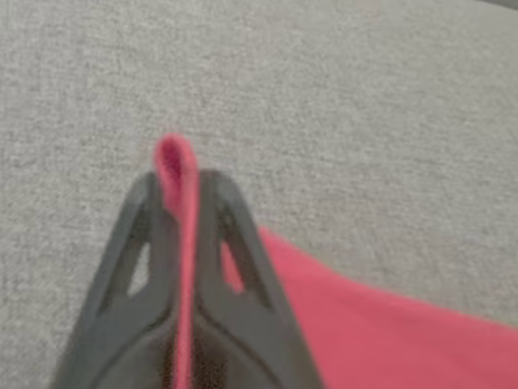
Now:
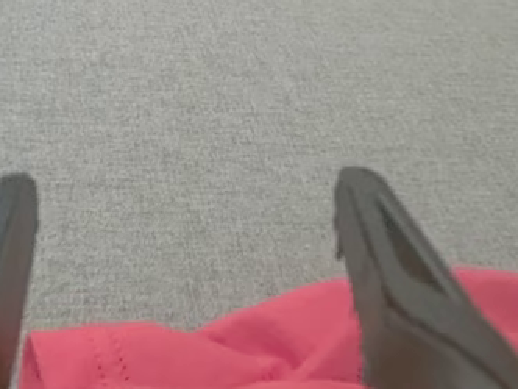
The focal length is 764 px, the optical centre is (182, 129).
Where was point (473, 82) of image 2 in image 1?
out of view
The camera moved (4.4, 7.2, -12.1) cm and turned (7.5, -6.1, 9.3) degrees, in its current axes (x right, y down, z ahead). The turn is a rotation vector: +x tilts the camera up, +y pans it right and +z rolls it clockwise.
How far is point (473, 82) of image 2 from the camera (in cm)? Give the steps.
Same point in image 1: out of view, so can't triangulate
Estimated depth ≈ 30.4 cm
